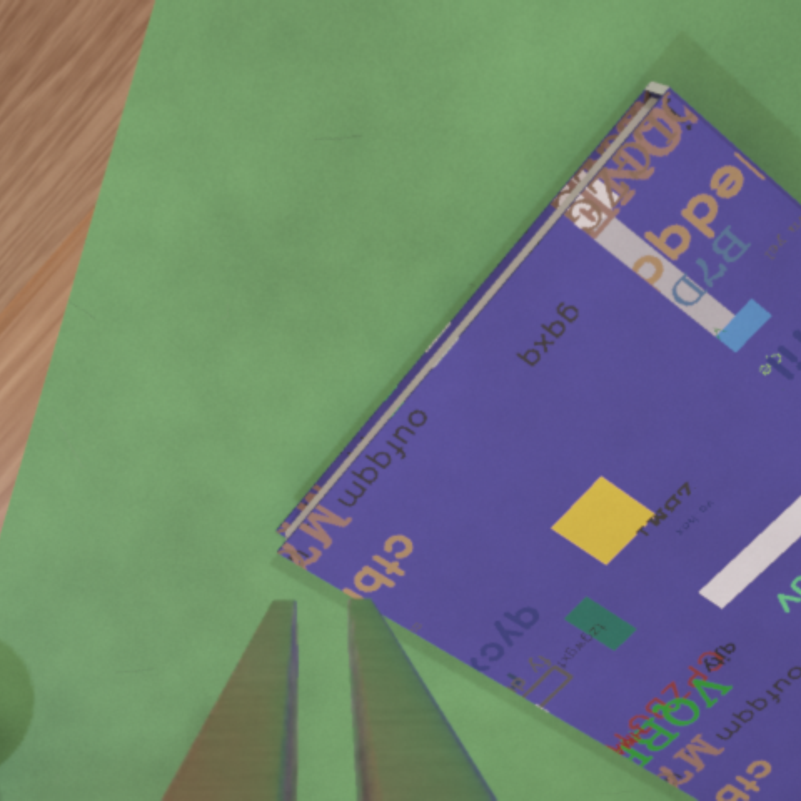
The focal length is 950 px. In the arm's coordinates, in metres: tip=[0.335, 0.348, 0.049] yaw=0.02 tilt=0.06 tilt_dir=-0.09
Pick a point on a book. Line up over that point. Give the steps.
Book: pixel (691, 484)
Going straight down, the gripper lands at: (290, 347)
Gap right in the image ≈ 0.100 m
Gap up in the image ≈ -0.038 m
Image right, in the arm's axes = (cos(yaw), sin(yaw)) = (cos(0.02), sin(0.02)) = (1.000, 0.020)
Image up, in the arm's axes = (-sin(yaw), cos(yaw)) = (-0.020, 1.000)
Move = gap right * image right + gap up * image up = 0.100 * (1.000, 0.020) + (-0.038) * (-0.020, 1.000) = (0.101, -0.036) m
Target = tip + move = (0.335, 0.348) + (0.101, -0.036) = (0.436, 0.312) m
Distance to move = sqrt(0.101^2 + (-0.036)^2) = 0.107 m
Already lined up (within 0.02 m)? 0.107 >= 0.02, so no
